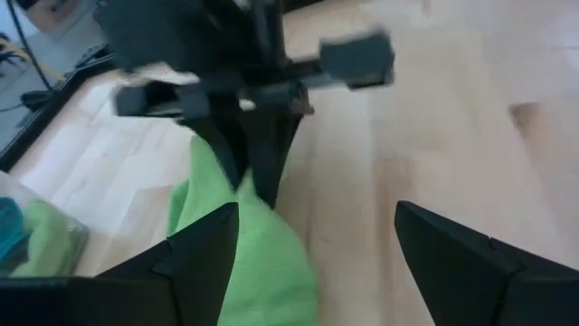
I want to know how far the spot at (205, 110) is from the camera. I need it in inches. It's roughly 6.8 in from the lens.
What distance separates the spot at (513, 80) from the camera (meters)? It's roughly 0.213 m from the lens.
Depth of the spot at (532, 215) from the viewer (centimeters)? Estimated at 15.6 cm.
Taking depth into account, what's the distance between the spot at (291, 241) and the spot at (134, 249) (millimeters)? My estimate is 158 mm.
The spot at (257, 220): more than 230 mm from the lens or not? No.
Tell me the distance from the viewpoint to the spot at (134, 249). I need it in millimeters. About 250 mm.
